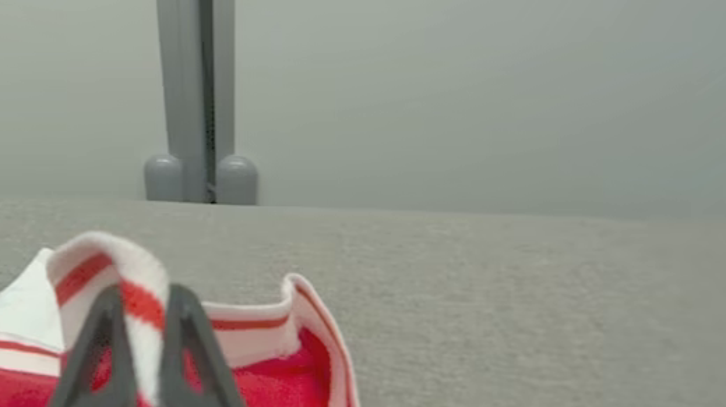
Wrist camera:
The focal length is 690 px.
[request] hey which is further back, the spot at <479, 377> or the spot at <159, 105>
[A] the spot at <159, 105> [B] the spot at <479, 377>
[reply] [A] the spot at <159, 105>
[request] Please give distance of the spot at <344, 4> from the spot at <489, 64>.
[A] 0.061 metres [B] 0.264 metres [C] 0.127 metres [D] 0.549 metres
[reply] [C] 0.127 metres
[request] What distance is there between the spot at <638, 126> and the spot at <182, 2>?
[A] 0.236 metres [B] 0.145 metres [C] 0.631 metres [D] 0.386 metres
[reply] [D] 0.386 metres
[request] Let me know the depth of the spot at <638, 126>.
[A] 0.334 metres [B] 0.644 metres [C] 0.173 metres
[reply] [B] 0.644 metres
